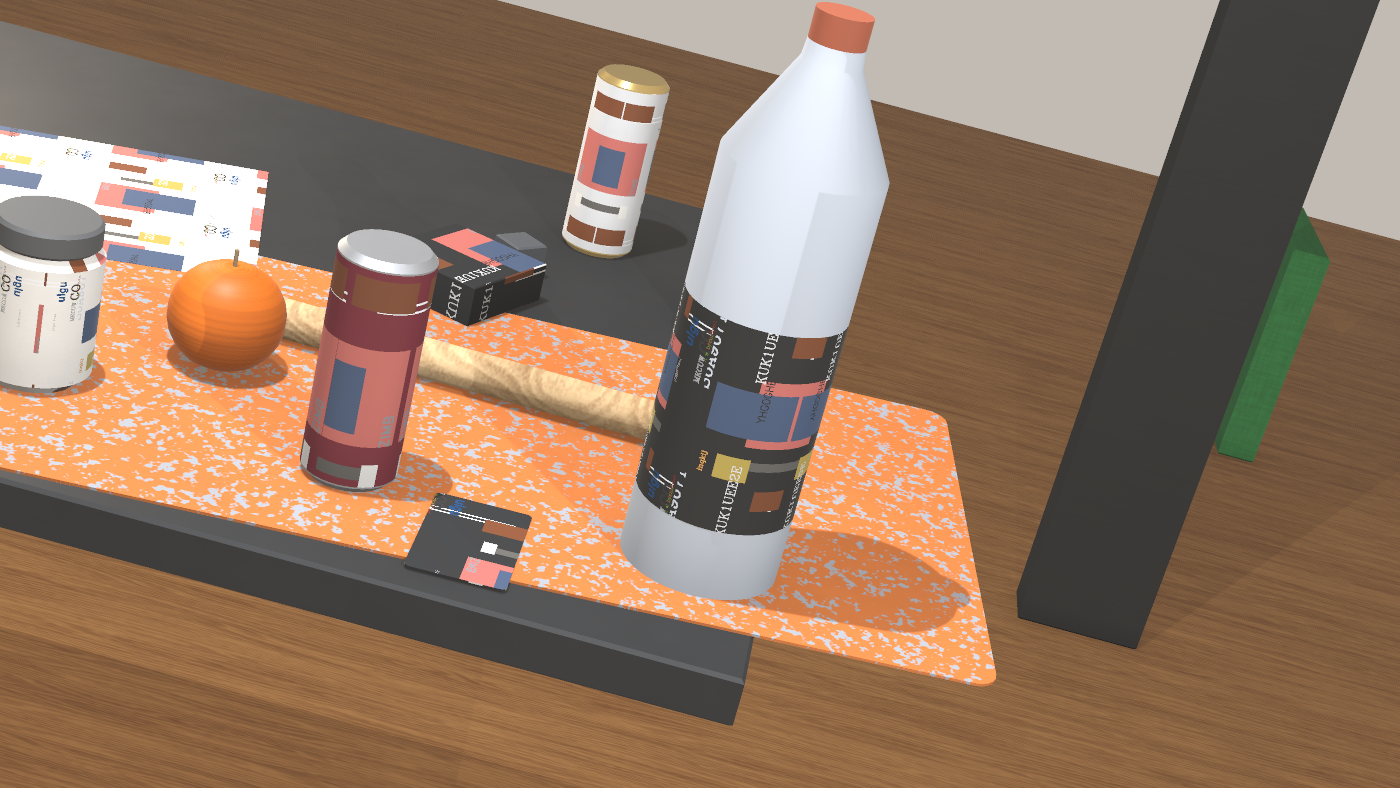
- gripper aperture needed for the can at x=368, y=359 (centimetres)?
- approximately 5.2cm
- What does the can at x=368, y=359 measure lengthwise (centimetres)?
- approximately 14.1cm
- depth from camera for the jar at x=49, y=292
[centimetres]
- approximately 110.0cm
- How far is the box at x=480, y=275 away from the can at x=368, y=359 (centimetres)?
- approximately 29.1cm
